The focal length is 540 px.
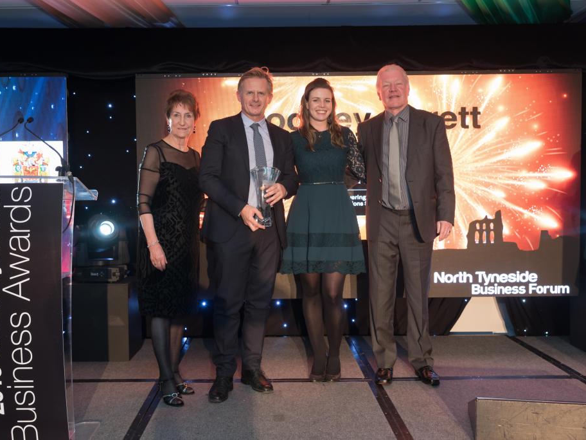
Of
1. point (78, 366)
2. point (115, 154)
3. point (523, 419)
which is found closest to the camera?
point (523, 419)

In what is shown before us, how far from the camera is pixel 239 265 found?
9.92 feet

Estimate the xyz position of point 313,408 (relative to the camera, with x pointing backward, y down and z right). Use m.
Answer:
(-2.92, 1.01, 0.11)

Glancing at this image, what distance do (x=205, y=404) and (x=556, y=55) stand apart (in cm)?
360

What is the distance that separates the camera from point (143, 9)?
4141 mm

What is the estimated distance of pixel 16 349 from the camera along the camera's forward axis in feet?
6.50

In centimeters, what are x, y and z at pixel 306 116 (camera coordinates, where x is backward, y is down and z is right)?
(-314, -60, 8)

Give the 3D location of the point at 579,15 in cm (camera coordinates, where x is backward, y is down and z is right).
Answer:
(-452, -168, 236)

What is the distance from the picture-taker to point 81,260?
3951 millimetres

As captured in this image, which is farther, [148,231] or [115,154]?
[115,154]

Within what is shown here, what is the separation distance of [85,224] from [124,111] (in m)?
0.98

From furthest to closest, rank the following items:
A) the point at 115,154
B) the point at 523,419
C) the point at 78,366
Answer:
the point at 115,154, the point at 78,366, the point at 523,419

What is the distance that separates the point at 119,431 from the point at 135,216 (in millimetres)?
2117

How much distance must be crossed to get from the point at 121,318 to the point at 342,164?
1.94m

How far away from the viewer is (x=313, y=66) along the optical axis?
165 inches

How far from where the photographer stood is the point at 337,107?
4.22m

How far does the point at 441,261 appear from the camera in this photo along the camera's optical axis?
4241mm

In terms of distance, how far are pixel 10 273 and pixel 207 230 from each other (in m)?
1.21

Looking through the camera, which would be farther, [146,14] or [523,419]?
[146,14]

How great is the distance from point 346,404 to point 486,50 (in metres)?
2.88

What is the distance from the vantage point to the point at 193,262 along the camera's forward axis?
3.08 m

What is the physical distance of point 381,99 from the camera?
3.37 meters
